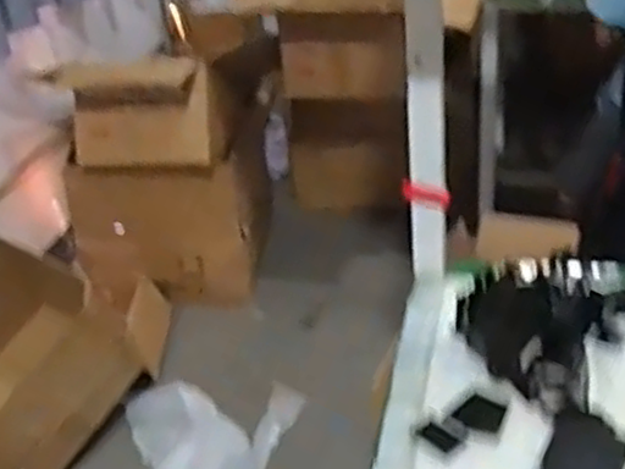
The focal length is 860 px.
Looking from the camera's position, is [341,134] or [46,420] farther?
[341,134]

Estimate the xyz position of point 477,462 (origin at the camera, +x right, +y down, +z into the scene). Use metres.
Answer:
(0.167, 0.231, 0.861)

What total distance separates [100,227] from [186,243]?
9.67 inches

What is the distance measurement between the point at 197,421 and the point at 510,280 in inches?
50.04

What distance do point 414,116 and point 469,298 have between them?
234mm

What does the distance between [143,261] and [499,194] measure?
1.067m

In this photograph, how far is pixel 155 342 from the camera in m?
2.337

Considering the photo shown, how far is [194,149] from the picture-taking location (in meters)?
2.279

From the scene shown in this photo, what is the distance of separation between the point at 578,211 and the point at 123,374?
4.343 ft

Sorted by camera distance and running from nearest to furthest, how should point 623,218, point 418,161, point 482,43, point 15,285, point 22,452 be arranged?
point 418,161
point 623,218
point 22,452
point 15,285
point 482,43

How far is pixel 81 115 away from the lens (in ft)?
7.211

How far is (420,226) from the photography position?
1.122 meters

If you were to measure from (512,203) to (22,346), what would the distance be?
1408 mm

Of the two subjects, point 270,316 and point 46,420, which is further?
point 270,316

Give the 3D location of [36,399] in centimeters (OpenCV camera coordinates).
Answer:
(-55.5, 33.3, 175.8)

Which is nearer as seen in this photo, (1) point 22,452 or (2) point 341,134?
(1) point 22,452

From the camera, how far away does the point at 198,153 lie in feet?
7.475

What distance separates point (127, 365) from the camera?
195.2 cm

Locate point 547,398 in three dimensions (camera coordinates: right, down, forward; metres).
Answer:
(0.257, 0.180, 0.930)

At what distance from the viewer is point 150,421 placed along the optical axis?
2.137 metres

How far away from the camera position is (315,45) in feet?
7.796

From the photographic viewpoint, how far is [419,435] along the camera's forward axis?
893 mm

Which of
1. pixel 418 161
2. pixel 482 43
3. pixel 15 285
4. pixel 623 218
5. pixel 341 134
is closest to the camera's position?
pixel 418 161
